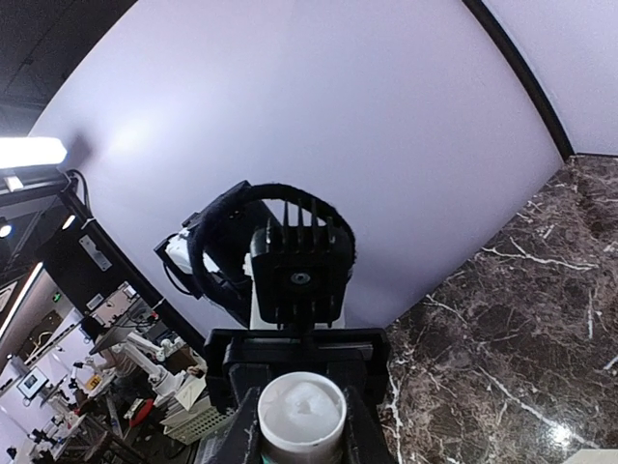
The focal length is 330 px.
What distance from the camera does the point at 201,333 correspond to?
2.425 ft

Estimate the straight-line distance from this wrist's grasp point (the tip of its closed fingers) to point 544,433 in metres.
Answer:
0.370

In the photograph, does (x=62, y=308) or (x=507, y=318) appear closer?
(x=507, y=318)

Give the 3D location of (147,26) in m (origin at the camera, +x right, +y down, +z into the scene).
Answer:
(-0.335, -0.452, 0.577)

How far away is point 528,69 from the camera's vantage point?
0.587 meters

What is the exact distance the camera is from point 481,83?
0.618 meters

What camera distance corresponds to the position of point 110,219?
26.48 inches

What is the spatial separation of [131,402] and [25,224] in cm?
269.0

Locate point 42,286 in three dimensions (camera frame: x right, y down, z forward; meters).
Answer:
(-4.299, 0.895, 4.314)

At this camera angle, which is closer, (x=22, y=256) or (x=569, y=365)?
(x=569, y=365)

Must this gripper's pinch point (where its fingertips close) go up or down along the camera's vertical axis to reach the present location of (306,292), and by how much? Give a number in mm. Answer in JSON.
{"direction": "up", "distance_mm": 28}

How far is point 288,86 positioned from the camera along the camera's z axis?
62.0cm

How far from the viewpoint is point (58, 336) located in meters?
2.966

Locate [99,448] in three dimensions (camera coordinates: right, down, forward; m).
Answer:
(-1.471, 1.579, 1.769)

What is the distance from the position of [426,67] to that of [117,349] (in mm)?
1396

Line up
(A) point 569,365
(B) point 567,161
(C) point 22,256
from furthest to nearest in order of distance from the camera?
(C) point 22,256 → (B) point 567,161 → (A) point 569,365

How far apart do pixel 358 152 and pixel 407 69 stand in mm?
213

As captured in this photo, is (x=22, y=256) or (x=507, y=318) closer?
(x=507, y=318)

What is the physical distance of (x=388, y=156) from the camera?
65.1 cm

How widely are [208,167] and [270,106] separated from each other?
6.98 inches

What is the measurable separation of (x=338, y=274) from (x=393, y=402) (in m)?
0.475

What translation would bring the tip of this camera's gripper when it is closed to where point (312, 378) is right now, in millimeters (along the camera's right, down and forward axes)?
(3, -15, -16)

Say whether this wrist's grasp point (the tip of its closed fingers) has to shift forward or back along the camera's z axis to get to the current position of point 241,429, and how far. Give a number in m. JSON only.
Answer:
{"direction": "back", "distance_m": 0.025}

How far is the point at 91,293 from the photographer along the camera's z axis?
0.746 meters

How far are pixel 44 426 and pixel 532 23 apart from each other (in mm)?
4209

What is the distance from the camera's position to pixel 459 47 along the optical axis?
601 millimetres

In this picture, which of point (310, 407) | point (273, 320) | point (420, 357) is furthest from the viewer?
point (420, 357)
